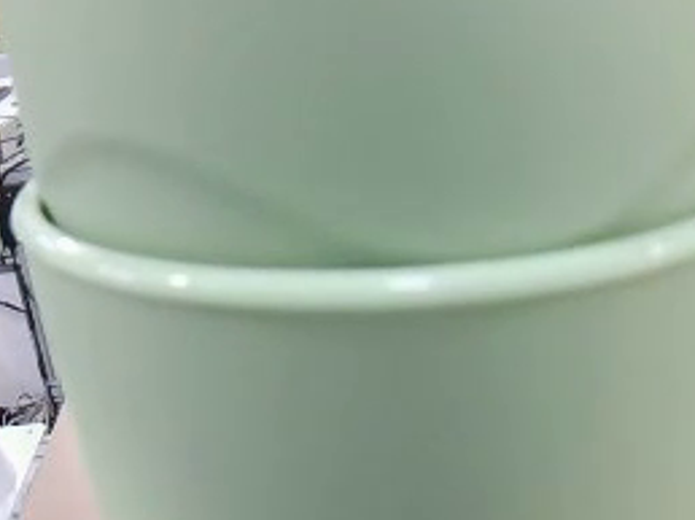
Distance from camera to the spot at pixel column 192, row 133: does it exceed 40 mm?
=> Yep.
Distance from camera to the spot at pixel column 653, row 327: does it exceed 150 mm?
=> Nope.
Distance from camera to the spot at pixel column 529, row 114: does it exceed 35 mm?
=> Yep.
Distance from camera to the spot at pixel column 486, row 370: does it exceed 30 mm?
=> Yep.
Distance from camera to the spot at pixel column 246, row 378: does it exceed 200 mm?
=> Nope.
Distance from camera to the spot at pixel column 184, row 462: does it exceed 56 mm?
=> Yep.
